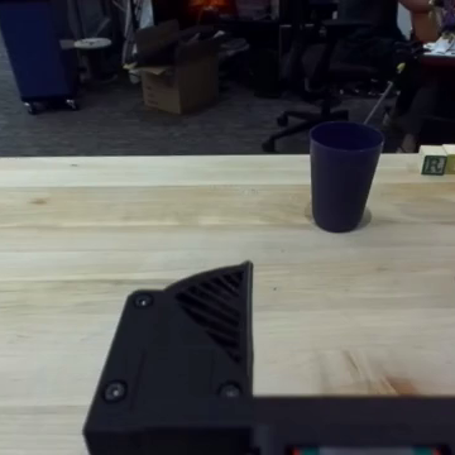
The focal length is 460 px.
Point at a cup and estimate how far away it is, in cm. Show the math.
Position in the image: (336, 196)
Edge pixels: (346, 121), (346, 230)
Size in pixels = 230 - 121 = 109 px
True size ~ 11.8 cm
Distance from the camera = focal length * true size / size in pixels = 460 * 11.8 / 109 = 49.8 cm
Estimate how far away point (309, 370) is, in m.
0.364
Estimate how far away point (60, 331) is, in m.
0.398
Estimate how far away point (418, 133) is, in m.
1.829
